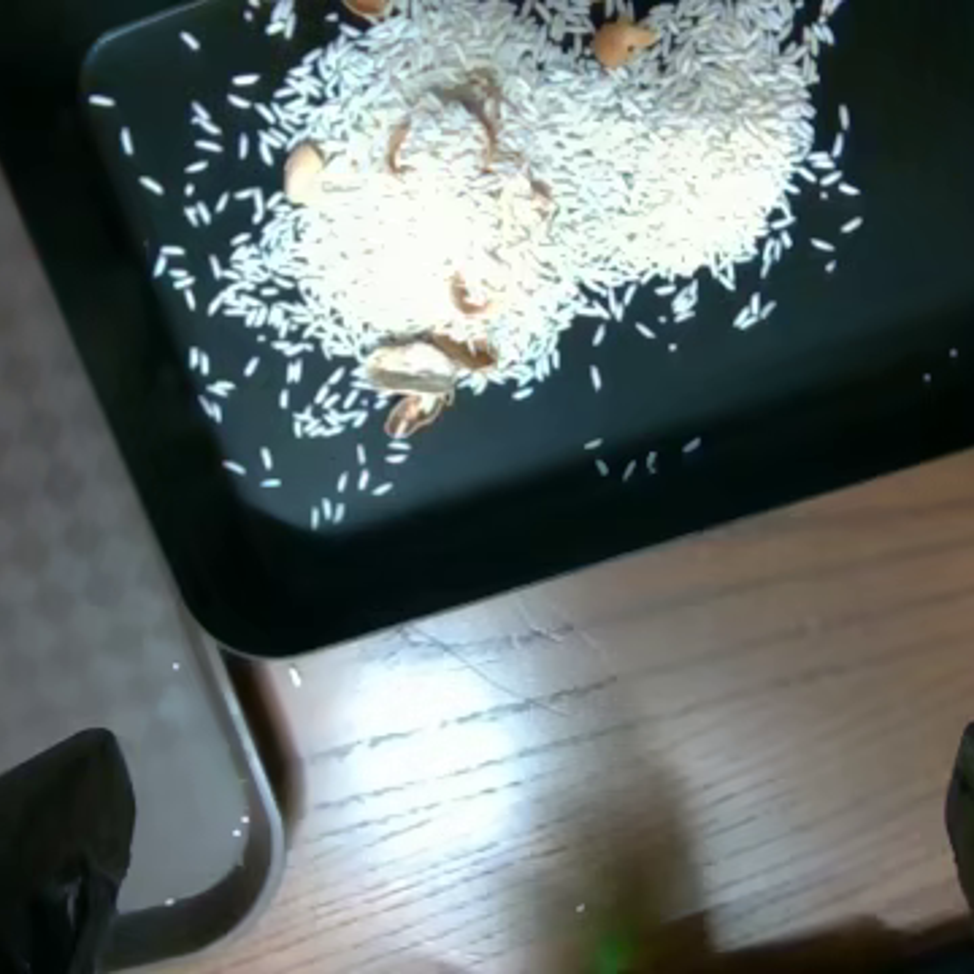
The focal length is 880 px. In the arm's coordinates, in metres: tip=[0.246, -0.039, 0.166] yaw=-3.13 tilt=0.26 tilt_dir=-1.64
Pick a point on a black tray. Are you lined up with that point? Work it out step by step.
Black tray: at (918, 355)
Spot straight below the gripper: (514, 499)
Offset right in the image ≈ 0.121 m
Offset up in the image ≈ 0.044 m
Image right, in the arm's axes = (cos(yaw), sin(yaw)) = (cos(-3.13), sin(-3.13)) = (-1.000, -0.012)
Image up, in the arm's axes = (-sin(yaw), cos(yaw)) = (0.012, -1.000)
Move = offset right * image right + offset up * image up = 0.121 * (-1.000, -0.012) + 0.044 * (0.012, -1.000) = (-0.120, -0.045) m
New position = tip + move = (0.246, -0.039) + (-0.120, -0.045) = (0.126, -0.084) m
Distance to move = sqrt((-0.120)^2 + (-0.045)^2) = 0.128 m
Lined up (within 0.02 m)? 0.128 >= 0.02, so no
